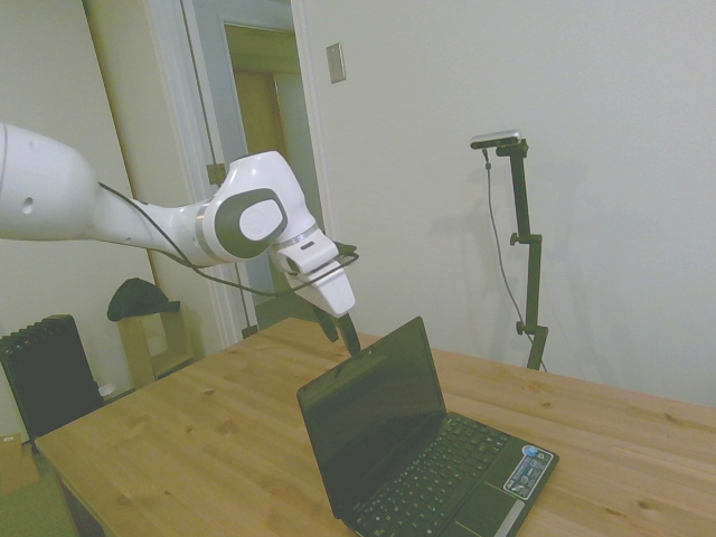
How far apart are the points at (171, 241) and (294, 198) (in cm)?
18.4
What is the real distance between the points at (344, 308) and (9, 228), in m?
0.392
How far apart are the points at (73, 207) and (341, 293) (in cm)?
34.1
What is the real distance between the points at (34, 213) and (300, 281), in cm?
38.5
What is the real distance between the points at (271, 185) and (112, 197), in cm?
20.0
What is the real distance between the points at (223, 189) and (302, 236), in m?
0.130
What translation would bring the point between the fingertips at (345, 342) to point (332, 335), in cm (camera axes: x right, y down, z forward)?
-2.3, -0.9, 3.2
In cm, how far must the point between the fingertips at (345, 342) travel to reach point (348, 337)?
6.3
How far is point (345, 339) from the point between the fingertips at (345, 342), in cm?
6.4
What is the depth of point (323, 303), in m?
0.667
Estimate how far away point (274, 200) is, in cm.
60.2
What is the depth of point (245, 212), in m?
0.567
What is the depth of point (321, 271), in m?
0.630
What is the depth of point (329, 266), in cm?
63.4
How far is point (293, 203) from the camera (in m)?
0.642
